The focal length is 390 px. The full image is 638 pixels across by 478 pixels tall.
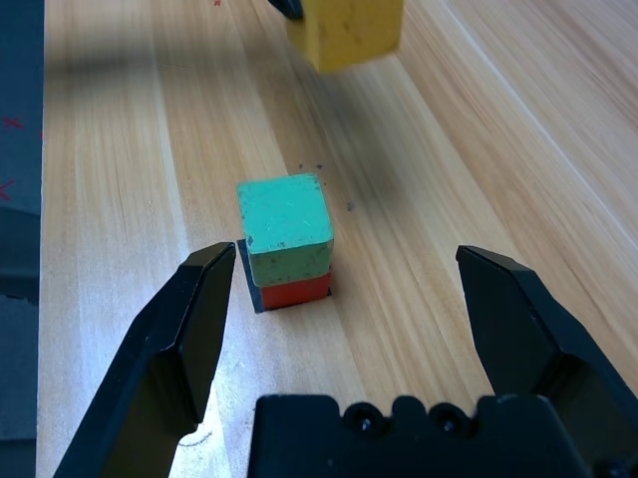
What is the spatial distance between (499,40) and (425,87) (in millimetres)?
111

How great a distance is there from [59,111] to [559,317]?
0.354 m

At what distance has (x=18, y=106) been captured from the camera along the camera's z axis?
4.334 ft

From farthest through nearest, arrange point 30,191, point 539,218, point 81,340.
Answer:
point 30,191
point 539,218
point 81,340

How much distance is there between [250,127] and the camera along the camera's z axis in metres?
0.310

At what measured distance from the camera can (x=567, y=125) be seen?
32.6 centimetres

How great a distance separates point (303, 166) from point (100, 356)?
180 mm

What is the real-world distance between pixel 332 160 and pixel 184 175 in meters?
0.108

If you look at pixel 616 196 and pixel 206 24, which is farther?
pixel 206 24

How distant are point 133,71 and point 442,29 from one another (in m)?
0.294

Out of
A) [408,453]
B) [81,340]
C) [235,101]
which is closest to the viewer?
[408,453]

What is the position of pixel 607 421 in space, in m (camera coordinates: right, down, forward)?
(0.054, 0.034, 0.072)

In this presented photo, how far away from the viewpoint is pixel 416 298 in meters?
0.245

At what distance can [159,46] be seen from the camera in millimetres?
351

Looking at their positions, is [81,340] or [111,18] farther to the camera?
[111,18]

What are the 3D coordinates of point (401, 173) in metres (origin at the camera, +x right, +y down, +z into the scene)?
(0.065, -0.049, 0.295)

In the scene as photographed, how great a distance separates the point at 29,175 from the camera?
1.173 meters

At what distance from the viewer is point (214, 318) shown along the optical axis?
107 mm

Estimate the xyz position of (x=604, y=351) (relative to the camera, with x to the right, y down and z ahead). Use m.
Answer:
(0.172, 0.067, 0.231)

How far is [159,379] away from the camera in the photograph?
0.080 metres

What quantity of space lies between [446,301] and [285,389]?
0.364 feet

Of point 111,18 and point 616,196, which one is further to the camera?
point 111,18

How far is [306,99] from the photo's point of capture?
1.082 ft
